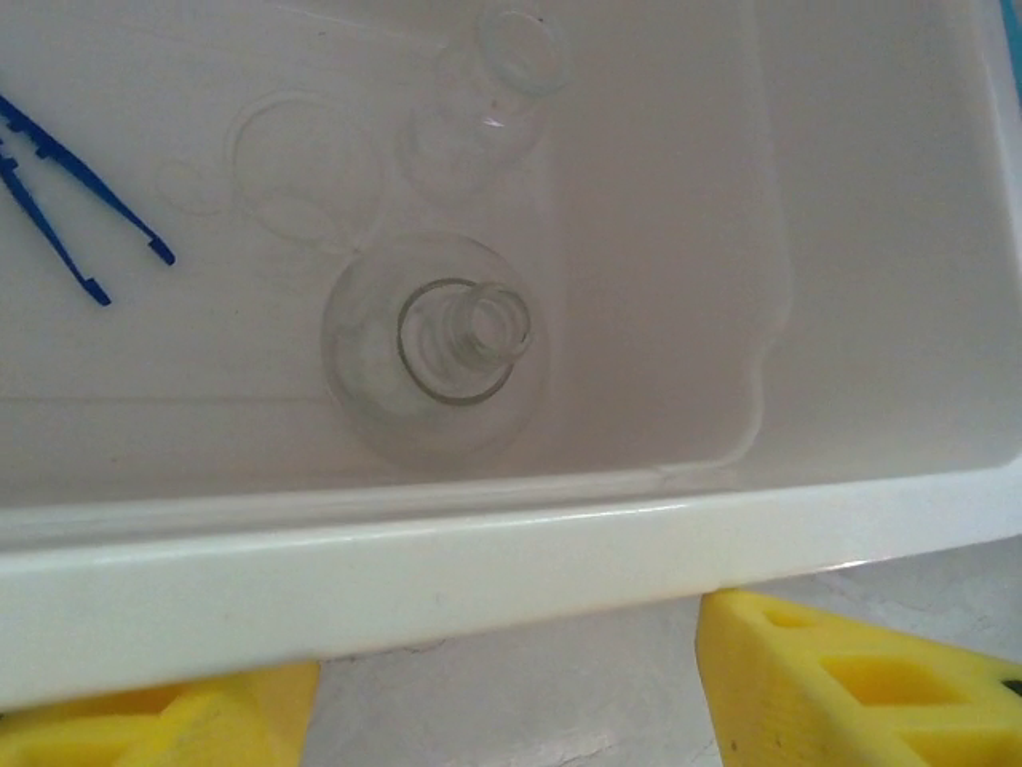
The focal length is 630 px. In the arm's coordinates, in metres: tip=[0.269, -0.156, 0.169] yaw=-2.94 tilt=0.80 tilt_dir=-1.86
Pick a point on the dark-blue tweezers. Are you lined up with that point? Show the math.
Dark-blue tweezers: pixel (48, 147)
Where the gripper would land if lowered straight down: (507, 623)
Error right in the image ≈ -0.099 m
Error up in the image ≈ 0.138 m
Image right, in the arm's axes = (cos(yaw), sin(yaw)) = (cos(-2.94), sin(-2.94)) = (-0.980, -0.200)
Image up, in the arm's axes = (-sin(yaw), cos(yaw)) = (0.200, -0.980)
Move = error right · image right + error up · image up = -0.099 · (-0.980, -0.200) + 0.138 · (0.200, -0.980) = (0.125, -0.115) m
Goal = tip + move = (0.269, -0.156) + (0.125, -0.115) = (0.394, -0.271) m
Length of the move = √(0.125² + (-0.115)²) = 0.170 m
Lined up (within 0.02 m)? 0.170 ≥ 0.02, so no
